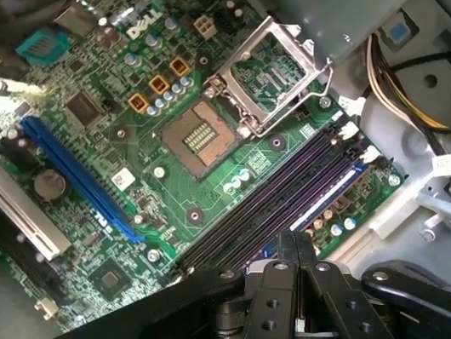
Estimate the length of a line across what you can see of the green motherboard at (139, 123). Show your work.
True span ≈ 19.8 cm
Edge pixels: (47, 214), (255, 11)
Span in pixels = √((255 − 47)² + (214 − 11)²) = 291 px
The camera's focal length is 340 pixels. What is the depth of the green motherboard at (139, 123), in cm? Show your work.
Depth = focal length × true span ÷ span in pixels = 340 × 19.8 ÷ 291 = 23.1 cm
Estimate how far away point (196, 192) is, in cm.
22.9
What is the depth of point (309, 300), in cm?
10.8
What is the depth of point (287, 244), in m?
0.14
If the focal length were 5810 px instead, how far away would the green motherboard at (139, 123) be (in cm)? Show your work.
Depth = focal length × true span ÷ span in pixels = 5810 × 19.8 ÷ 291 = 395.3 cm
